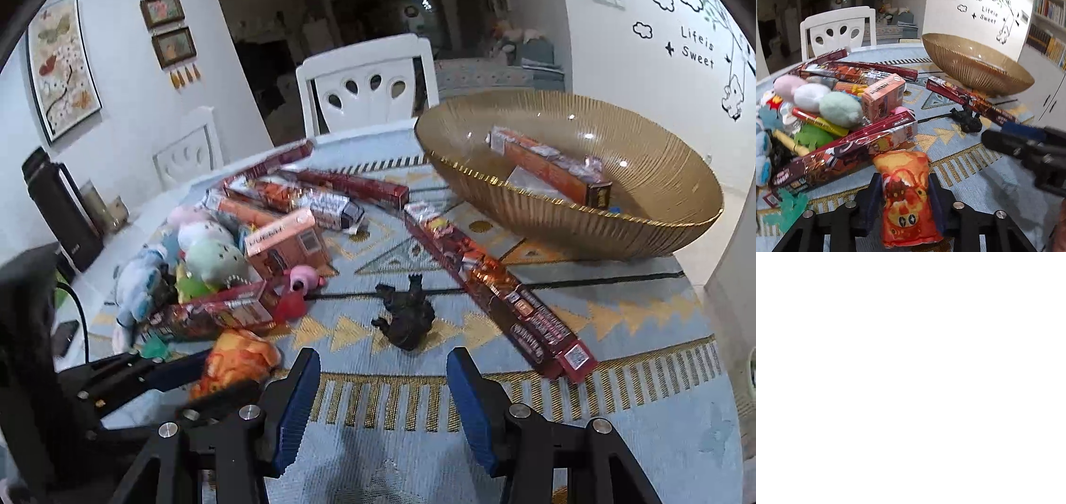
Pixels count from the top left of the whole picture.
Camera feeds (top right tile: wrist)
**Question:** Checking: how far is the pink cardboard carton at (881, 95) from my camera right now? Tell me briefly.
**Answer:** Close to 149 mm.

**Question:** Checking: how far is the white chair at (838, 31) from my camera right now? Tell me briefly.
**Answer:** Close to 524 mm.

**Question:** Checking: how far is point (940, 66) from my camera right now? Tell me briefly.
**Answer:** Close to 258 mm.

**Question:** Checking: how far is point (937, 107) from my camera right now? Tell me briefly.
**Answer:** Close to 212 mm.

**Question:** Checking: how far is point (860, 49) from my camera right now? Tell me briefly.
**Answer:** Close to 378 mm.

**Question:** Checking: how far is point (939, 131) from my camera right now? Tell me briefly.
**Answer:** Close to 177 mm.

**Question:** Which one is more distant from the lens: point (837, 87) or point (1005, 184)? Tell me briefly.
**Answer:** I think point (837, 87).

**Question:** What's the camera depth reading for point (1013, 195)? Tell me briefly.
**Answer:** About 121 mm.

